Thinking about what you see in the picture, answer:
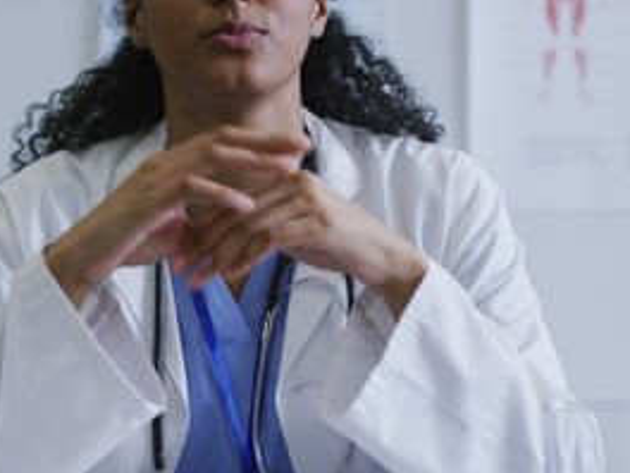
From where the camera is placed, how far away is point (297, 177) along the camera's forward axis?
121 cm

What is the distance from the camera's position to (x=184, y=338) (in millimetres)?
1393

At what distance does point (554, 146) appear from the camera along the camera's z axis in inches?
110

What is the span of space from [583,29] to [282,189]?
5.75 feet

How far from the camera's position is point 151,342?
4.51ft

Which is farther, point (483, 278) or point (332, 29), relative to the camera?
point (332, 29)

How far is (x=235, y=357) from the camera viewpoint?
1.37 meters

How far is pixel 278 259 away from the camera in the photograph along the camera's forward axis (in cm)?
140

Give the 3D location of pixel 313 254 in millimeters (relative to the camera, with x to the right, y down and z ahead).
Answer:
(-1, 16, 1214)

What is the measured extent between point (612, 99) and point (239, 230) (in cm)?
177

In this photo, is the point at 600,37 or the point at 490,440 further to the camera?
the point at 600,37

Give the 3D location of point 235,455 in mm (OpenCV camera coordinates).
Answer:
(-78, 212, 1310)

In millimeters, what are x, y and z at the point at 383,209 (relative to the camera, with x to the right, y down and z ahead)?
(74, -30, 1473)

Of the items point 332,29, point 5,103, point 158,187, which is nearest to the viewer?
point 158,187

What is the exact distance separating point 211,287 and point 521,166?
4.90ft

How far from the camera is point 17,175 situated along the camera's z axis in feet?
4.95

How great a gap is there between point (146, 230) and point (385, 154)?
1.49 ft

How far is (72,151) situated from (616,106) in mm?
1536

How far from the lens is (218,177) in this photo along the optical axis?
1187 millimetres

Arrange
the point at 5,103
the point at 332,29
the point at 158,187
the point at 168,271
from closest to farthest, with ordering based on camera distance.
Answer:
the point at 158,187
the point at 168,271
the point at 332,29
the point at 5,103

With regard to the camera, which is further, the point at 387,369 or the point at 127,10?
the point at 127,10

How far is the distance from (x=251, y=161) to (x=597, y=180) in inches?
69.0

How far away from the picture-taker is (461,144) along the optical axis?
9.18 feet
